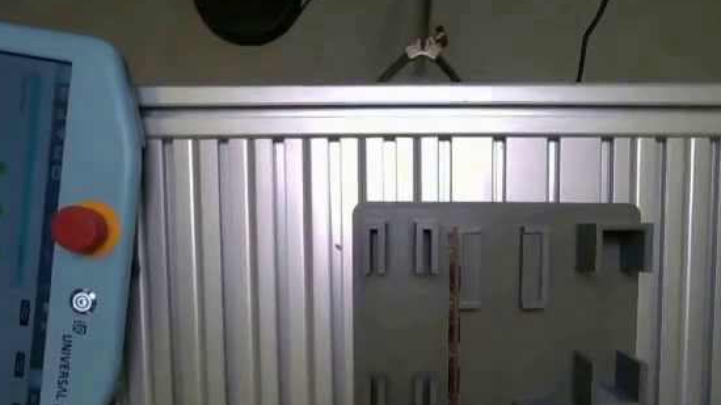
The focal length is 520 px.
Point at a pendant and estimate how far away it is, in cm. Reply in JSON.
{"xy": [41, 253], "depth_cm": 34.2}
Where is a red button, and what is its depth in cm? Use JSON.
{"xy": [84, 227], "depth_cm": 32.0}
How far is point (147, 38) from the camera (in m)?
1.166
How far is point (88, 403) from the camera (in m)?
0.347
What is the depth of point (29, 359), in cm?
34.9
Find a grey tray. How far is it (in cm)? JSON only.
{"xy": [513, 346], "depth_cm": 37.5}
